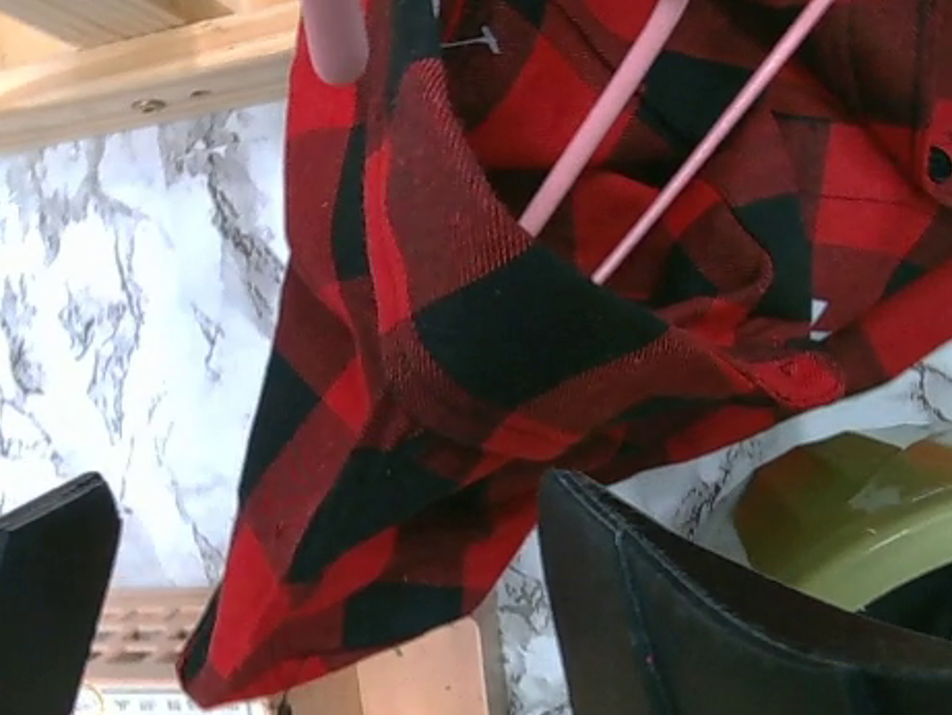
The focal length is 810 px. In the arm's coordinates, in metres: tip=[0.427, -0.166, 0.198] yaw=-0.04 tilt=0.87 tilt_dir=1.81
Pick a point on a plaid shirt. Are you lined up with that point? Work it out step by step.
Plaid shirt: at (451, 360)
Going straight down, the gripper lands at: (389, 462)
Error right in the picture ≈ 0.018 m
Error up in the picture ≈ 0.024 m
Picture right, in the arm's axes = (cos(yaw), sin(yaw)) = (cos(-0.04), sin(-0.04)) = (0.999, -0.040)
Picture up, in the arm's axes = (-sin(yaw), cos(yaw)) = (0.040, 0.999)
Move = error right × picture right + error up × picture up = 0.018 × (0.999, -0.040) + 0.024 × (0.040, 0.999) = (0.019, 0.023) m
New position = tip + move = (0.427, -0.166) + (0.019, 0.023) = (0.446, -0.143) m
Length of the move = √(0.019² + 0.023²) = 0.030 m
Lined up (within 0.02 m)? 0.030 ≥ 0.02, so no
